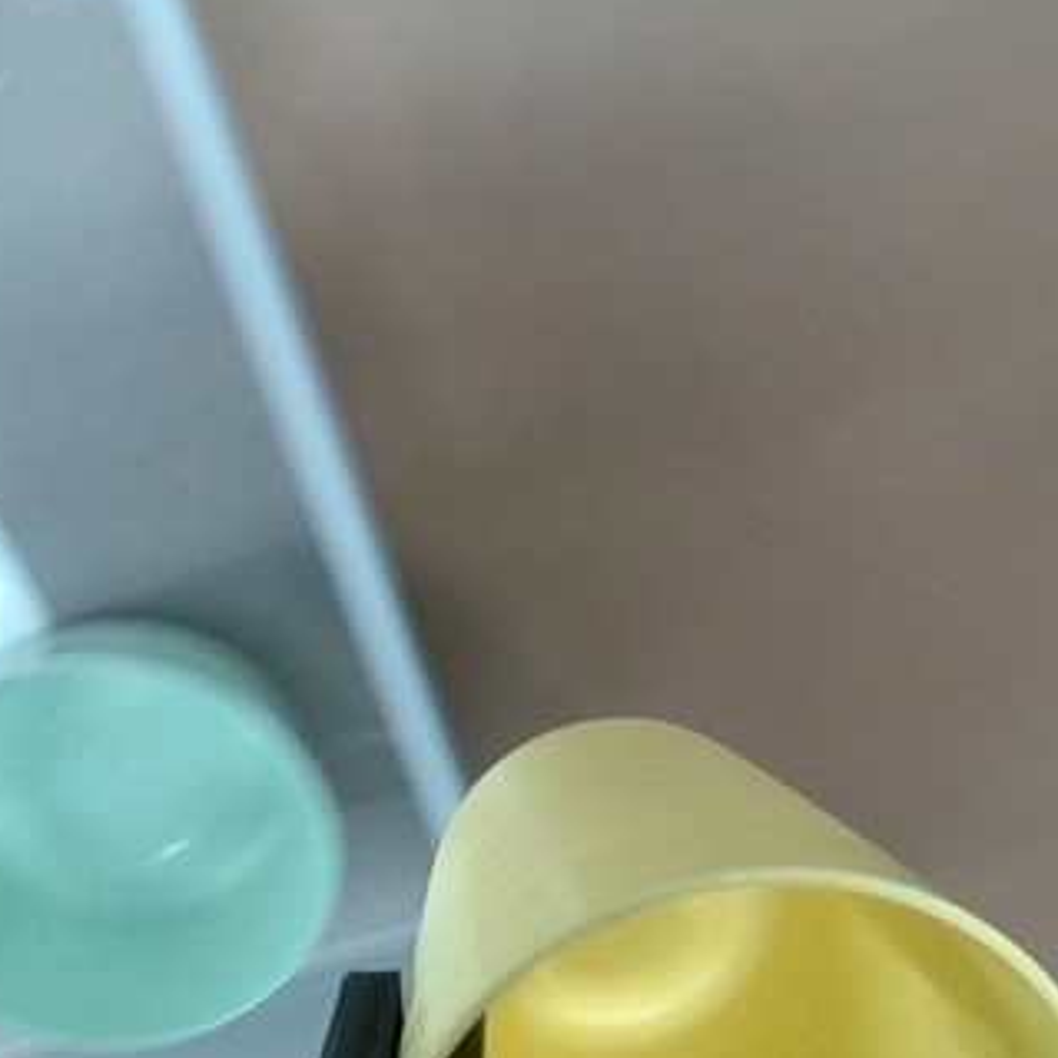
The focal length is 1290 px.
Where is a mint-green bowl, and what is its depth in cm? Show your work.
Location: (94, 844)
Edge pixels: (1, 672), (192, 1033)
Apparent size = √((192 − 1)² + (1033 − 672)²) = 408 px
Real size ≈ 11.5 cm
Distance = focal length × real size ÷ apparent size = 1290 × 11.5 ÷ 408 = 36.4 cm
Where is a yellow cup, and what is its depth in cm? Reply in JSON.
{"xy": [698, 963], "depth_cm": 21.0}
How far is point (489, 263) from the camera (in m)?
0.325
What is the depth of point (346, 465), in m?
0.343
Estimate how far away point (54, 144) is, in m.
0.302
